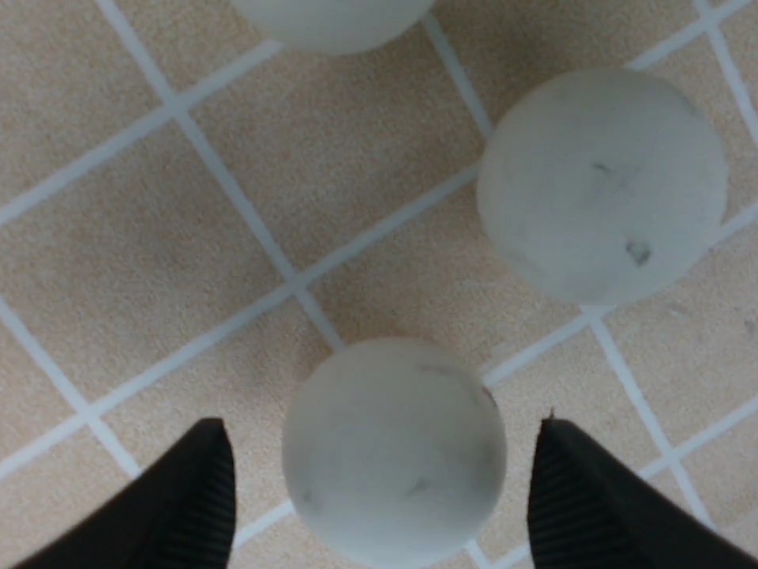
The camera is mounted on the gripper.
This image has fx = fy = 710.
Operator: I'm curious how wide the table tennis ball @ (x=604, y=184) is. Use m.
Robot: Approximately 0.038 meters
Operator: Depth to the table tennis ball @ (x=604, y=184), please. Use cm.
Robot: Approximately 10.5 centimeters
